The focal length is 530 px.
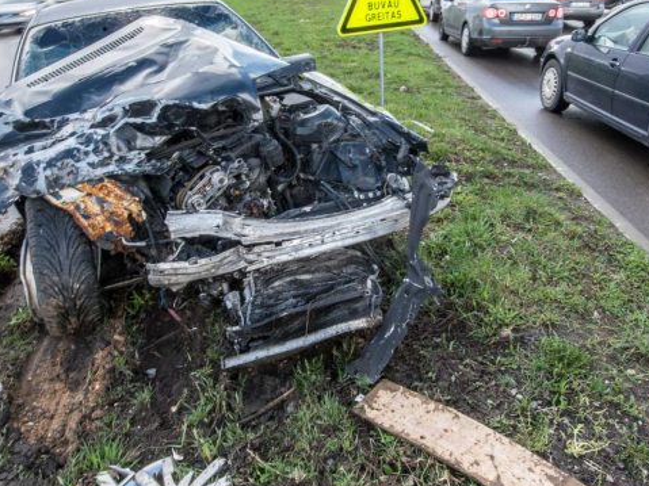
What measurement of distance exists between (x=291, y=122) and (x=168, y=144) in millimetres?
849

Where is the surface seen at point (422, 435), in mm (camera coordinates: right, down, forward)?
(437, 842, 2370)

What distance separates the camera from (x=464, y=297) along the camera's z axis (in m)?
3.22

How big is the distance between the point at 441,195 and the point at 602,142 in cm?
391

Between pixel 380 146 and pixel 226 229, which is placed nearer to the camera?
pixel 226 229

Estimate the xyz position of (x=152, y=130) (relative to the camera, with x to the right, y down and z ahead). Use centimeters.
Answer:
(-85, -57, 265)

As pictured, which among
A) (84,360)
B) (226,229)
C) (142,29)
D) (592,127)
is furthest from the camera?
(592,127)

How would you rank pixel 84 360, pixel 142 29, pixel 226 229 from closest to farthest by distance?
pixel 226 229 < pixel 84 360 < pixel 142 29

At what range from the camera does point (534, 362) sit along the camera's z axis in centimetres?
274

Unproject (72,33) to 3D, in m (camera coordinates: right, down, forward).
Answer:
(-2.10, -1.77, 4.42)

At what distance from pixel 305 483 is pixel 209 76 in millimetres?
2015

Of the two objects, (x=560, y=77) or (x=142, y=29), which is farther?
(x=560, y=77)

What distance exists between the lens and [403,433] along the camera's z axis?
2384 mm

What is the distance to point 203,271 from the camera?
2.41 metres

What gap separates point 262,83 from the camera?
3.09 m

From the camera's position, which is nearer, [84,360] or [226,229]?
[226,229]

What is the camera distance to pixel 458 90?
7.90 metres

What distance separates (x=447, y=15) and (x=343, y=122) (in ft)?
34.5

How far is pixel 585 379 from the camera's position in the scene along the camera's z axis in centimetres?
263

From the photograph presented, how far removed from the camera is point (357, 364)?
8.92 ft

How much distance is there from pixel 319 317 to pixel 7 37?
18887mm

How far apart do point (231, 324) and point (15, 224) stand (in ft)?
8.93

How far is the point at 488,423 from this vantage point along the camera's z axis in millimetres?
2438
